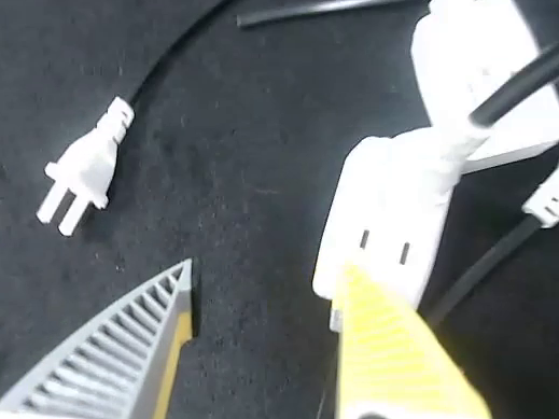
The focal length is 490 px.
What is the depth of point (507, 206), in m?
0.15
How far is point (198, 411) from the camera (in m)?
0.16
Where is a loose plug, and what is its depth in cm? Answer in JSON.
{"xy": [83, 168], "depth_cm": 17.2}
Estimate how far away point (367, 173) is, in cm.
14.7
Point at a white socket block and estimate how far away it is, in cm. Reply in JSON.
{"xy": [383, 218], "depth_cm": 14.4}
